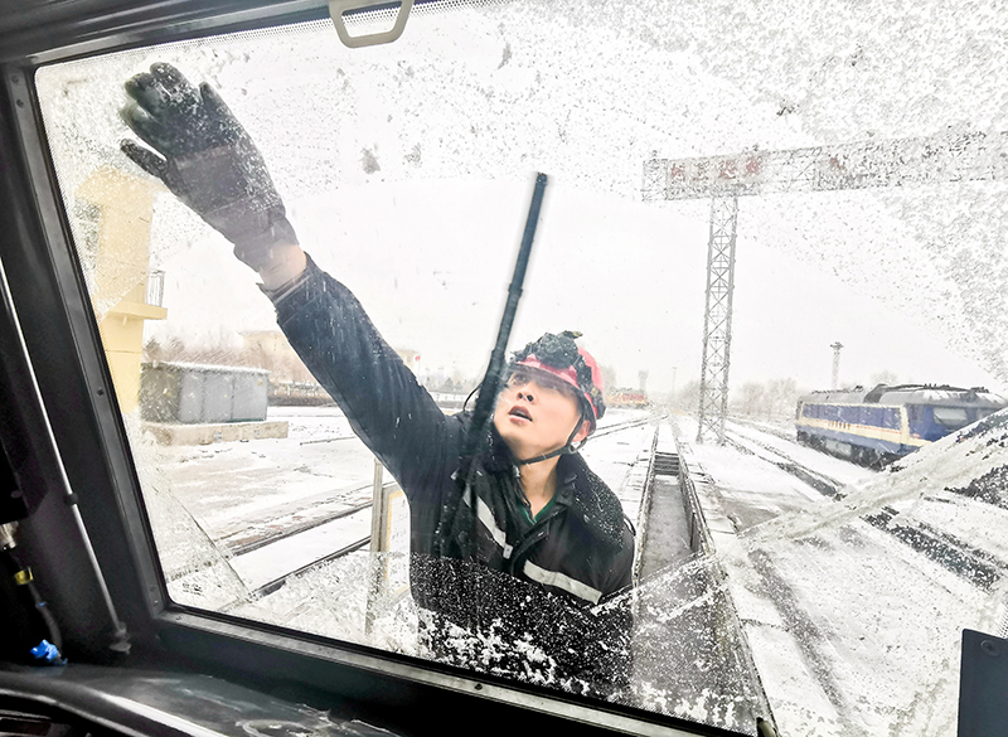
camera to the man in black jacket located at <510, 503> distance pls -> About 0.979 metres.
